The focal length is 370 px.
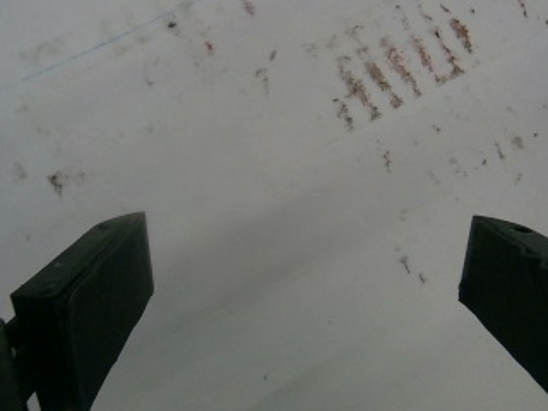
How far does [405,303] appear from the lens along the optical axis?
6.26 inches

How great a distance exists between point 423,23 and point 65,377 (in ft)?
0.589

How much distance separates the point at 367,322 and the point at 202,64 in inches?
4.96

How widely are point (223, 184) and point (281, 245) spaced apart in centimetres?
3.4

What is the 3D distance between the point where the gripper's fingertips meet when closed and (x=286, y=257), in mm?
41

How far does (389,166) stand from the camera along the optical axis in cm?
15.9

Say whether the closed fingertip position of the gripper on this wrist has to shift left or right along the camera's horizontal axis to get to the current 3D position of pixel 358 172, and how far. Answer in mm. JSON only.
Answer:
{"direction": "right", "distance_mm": 28}

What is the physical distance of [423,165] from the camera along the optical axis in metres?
0.161

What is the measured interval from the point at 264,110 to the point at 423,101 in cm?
7.0

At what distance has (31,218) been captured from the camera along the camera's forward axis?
13.8 centimetres

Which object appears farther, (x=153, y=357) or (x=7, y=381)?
(x=153, y=357)

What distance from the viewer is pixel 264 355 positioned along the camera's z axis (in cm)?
15.0

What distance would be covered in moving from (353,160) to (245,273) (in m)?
0.065

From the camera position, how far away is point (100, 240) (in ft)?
0.266

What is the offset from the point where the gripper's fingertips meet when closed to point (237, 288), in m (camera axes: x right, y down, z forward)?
(-0.022, 0.026, 0.035)

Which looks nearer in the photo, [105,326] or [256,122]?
[105,326]

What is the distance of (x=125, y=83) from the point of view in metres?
0.145

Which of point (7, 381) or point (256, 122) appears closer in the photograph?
point (7, 381)

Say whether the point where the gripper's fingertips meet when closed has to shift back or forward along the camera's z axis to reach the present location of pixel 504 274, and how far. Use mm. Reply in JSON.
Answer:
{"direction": "back", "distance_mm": 35}

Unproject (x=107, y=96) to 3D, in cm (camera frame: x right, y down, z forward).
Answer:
(-6.5, -4.2, 14.3)

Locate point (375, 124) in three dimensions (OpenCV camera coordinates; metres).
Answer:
(0.043, -0.035, 0.159)

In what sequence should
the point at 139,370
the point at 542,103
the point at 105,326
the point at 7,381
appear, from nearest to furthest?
1. the point at 7,381
2. the point at 105,326
3. the point at 139,370
4. the point at 542,103

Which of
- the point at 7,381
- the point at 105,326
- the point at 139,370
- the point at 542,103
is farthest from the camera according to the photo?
the point at 542,103

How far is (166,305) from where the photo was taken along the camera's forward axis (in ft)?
0.474

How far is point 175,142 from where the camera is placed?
147 millimetres

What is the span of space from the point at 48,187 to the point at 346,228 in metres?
0.118

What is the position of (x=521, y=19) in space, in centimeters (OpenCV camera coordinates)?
(11.3, -8.5, 17.0)
